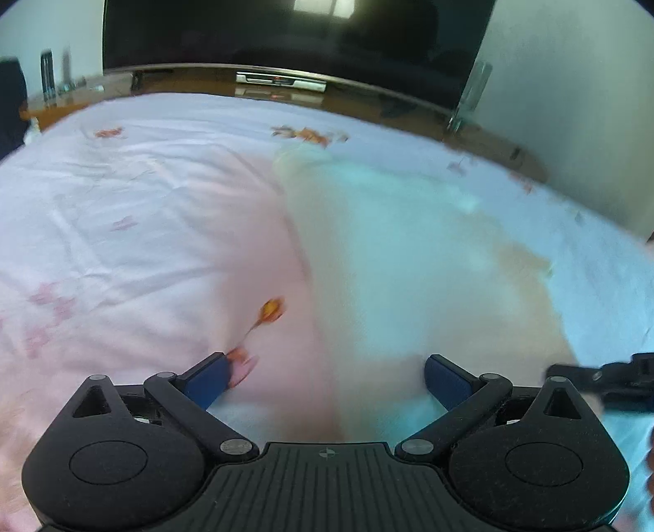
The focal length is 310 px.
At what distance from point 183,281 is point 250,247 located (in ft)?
0.204

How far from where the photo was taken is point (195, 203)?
0.892ft

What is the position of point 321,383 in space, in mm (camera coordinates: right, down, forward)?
(-3, 73, 186)

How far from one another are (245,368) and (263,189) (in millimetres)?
181

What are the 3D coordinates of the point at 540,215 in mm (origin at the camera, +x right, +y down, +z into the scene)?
(345, -87, 420)

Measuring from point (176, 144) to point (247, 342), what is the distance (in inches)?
10.75

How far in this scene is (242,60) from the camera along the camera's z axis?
686 millimetres

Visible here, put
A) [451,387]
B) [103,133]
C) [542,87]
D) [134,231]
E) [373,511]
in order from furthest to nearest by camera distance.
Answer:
[542,87], [103,133], [134,231], [451,387], [373,511]

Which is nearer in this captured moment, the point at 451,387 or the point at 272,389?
the point at 451,387

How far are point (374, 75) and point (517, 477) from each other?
872mm

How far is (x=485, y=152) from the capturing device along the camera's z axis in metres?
0.831

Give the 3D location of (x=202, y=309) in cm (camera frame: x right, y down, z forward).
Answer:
(-8.6, 3.0, 20.6)

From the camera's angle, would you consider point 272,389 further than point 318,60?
No

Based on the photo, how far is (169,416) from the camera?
0.073 m

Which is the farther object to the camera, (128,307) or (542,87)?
(542,87)

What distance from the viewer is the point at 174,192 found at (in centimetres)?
27.7

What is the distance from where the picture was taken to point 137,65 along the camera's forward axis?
0.651 m

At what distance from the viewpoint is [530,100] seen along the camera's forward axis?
0.857 metres

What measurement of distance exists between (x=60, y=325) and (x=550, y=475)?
0.277 meters

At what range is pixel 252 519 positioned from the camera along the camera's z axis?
0.039m

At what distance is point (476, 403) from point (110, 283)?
24.8cm

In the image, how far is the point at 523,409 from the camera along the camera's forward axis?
0.080 meters

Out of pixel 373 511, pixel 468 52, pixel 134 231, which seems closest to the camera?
pixel 373 511
